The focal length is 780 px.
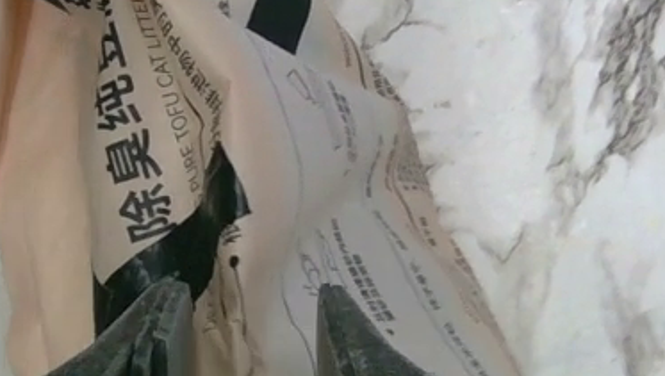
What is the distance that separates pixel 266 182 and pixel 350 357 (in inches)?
2.37

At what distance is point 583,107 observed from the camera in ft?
1.035

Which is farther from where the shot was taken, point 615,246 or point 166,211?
point 615,246

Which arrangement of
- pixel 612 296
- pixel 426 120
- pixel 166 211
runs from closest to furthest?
pixel 166 211, pixel 612 296, pixel 426 120

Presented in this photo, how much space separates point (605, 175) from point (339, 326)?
0.218m

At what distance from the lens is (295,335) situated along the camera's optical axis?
0.495 feet

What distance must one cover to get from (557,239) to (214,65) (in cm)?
18.2

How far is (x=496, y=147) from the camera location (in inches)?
12.38

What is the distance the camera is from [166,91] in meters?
0.163

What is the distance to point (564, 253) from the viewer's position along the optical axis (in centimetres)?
29.8

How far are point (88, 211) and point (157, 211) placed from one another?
2.1 centimetres

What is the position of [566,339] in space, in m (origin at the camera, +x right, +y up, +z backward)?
(0.085, -0.056, -0.288)

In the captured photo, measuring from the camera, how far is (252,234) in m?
0.151

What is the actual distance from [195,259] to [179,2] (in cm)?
5.6

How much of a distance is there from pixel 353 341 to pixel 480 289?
19.1 centimetres

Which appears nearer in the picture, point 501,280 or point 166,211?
point 166,211

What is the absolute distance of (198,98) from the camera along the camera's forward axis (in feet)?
0.530

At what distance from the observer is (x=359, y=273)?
0.580ft

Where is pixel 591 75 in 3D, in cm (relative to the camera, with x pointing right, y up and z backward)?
(10.3, 4.5, -31.9)

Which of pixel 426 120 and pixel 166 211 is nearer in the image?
pixel 166 211

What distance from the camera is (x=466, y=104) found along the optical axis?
1.055 ft

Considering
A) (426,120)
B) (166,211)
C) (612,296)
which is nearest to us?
(166,211)

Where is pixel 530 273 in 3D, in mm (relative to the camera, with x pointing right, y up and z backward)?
(74, -32, -297)
